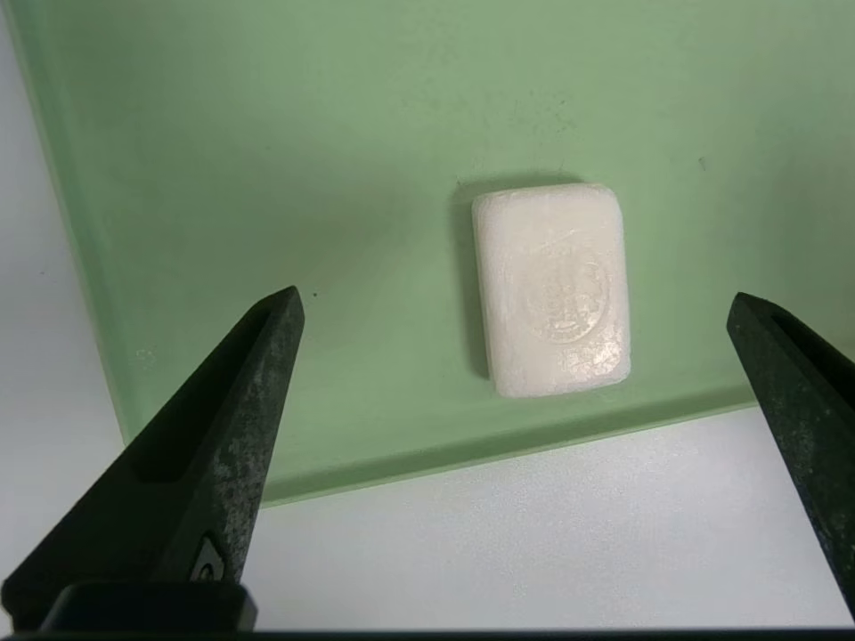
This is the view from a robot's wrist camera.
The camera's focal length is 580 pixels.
[request] The white soap-like block: how wide? A rough figure will do.
[reply] Close to 6 centimeters.
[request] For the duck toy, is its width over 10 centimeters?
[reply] I can't see the duck toy here.
